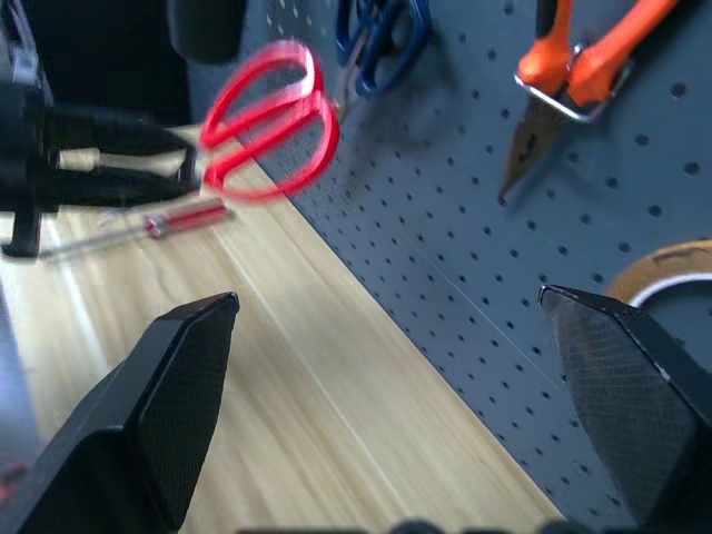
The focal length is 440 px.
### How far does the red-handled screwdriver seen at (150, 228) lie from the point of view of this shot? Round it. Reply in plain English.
The distance between the lens and the red-handled screwdriver seen at (150, 228) is 45 cm.

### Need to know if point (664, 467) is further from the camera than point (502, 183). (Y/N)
N

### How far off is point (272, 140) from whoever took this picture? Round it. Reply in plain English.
Relative to the camera, point (272, 140) sits at a depth of 23 cm.

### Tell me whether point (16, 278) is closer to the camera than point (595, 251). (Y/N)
N

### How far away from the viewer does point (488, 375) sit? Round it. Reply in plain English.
By my estimate, point (488, 375) is 33 cm from the camera.

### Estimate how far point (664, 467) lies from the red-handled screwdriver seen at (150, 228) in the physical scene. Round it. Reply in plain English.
The 3D distance between the red-handled screwdriver seen at (150, 228) and point (664, 467) comes to 46 cm.

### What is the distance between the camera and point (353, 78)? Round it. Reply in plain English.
Looking through the camera, point (353, 78) is about 33 cm away.

